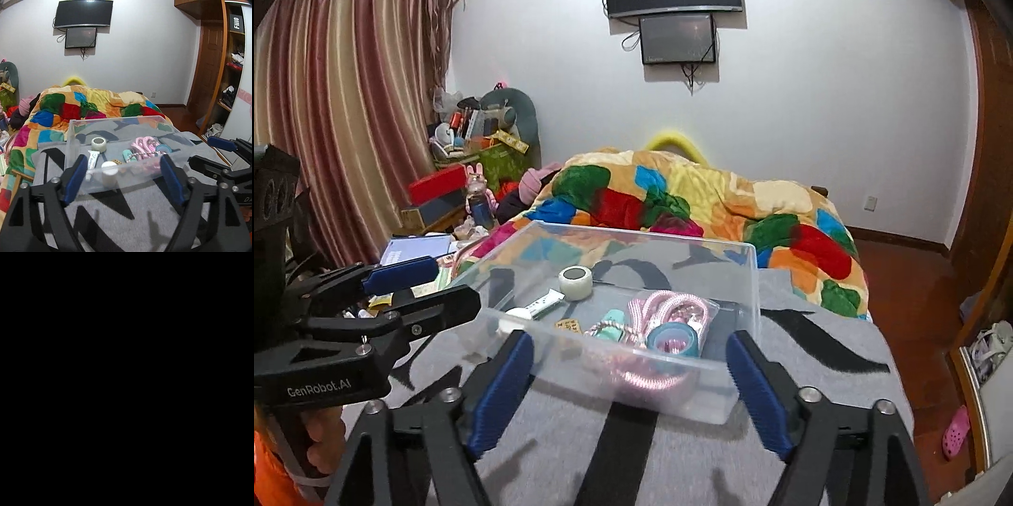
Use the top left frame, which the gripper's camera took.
- the white-capped bottle located at x=109, y=172 camera distance: 7 inches
- the mint case located at x=129, y=156 camera distance: 11 inches
- the surface at x=57, y=158 camera distance: 10 inches
- the colourful quilt located at x=85, y=108 camera distance: 28 inches
- the white tube located at x=92, y=157 camera distance: 10 inches
